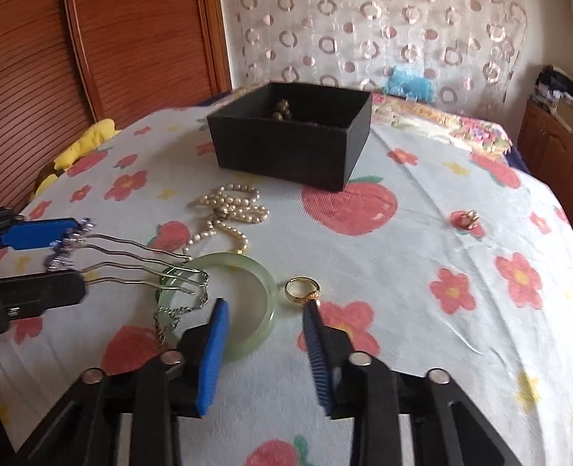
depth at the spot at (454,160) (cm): 26.0
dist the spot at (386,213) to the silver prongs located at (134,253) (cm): 19.6
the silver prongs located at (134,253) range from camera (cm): 17.9
